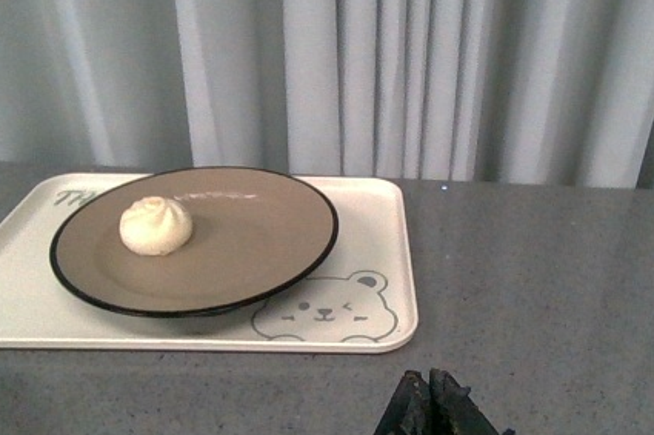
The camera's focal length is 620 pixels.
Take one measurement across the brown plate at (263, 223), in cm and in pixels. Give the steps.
Actual size ≈ 22.4 cm
Opposite edges: (53, 242), (334, 242)
Size in the image = 334 - 53 = 281 px
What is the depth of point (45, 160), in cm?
73.0
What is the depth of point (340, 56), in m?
0.620
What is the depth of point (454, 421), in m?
0.083
